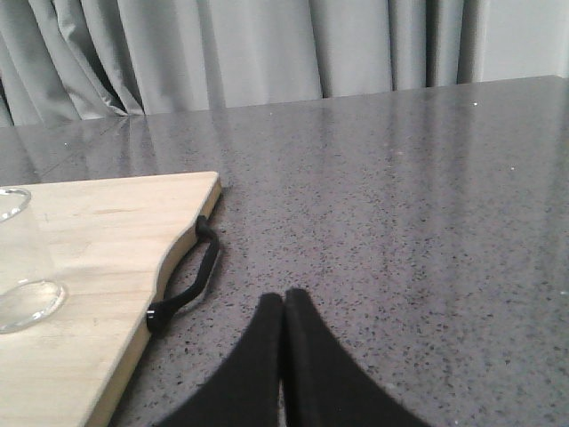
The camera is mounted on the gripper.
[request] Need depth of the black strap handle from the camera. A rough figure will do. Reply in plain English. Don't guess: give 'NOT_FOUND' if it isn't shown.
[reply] From where the picture was taken, the black strap handle is about 28 cm away.
